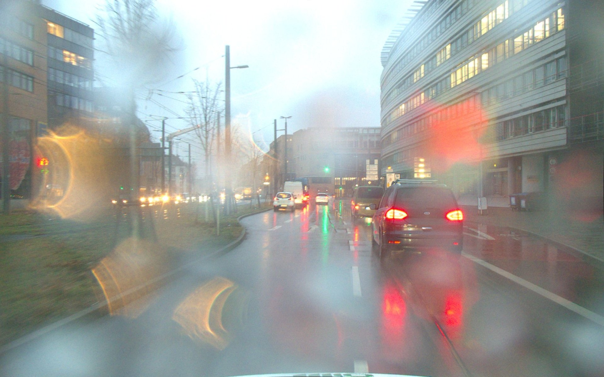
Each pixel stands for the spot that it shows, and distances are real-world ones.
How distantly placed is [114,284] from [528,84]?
39.1 meters

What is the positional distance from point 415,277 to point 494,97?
3928cm

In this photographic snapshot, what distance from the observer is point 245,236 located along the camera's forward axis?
51.8 ft

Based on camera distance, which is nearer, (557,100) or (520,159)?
(557,100)

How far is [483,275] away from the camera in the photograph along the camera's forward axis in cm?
1027

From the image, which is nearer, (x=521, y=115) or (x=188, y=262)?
(x=188, y=262)

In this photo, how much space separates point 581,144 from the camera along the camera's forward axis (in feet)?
117

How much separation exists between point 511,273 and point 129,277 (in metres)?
7.14

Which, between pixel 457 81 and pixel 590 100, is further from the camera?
pixel 457 81

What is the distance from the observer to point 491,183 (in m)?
53.8

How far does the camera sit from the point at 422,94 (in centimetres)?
5544

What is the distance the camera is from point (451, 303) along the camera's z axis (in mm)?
10510

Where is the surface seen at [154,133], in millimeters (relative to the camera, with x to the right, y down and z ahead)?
(-3095, -1001, 10299)

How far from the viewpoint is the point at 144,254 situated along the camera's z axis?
1022 cm

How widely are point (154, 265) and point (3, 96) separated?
196 feet

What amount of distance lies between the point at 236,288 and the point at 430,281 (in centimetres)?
460

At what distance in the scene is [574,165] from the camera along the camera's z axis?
4193 cm

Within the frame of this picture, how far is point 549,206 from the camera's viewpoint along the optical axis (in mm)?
37739

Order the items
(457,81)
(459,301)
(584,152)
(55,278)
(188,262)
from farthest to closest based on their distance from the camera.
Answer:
(457,81) > (584,152) > (459,301) > (188,262) > (55,278)

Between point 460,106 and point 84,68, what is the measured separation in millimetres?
49842

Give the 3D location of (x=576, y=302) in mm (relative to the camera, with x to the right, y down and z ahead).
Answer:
(3897, 1611, 7352)

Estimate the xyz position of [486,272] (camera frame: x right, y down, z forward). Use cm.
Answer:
(367, 170, 1040)

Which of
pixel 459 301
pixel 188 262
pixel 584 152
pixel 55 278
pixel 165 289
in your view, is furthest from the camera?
pixel 584 152
